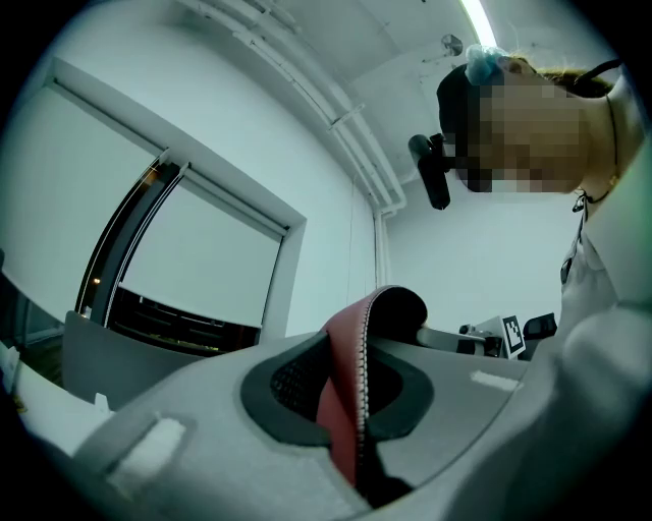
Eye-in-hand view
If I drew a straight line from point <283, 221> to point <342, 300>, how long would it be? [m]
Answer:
0.669
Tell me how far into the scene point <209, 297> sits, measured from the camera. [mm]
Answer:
587
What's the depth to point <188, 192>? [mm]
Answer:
566
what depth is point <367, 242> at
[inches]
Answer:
64.0
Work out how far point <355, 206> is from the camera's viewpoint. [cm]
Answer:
158.6
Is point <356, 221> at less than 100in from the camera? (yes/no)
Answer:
Yes
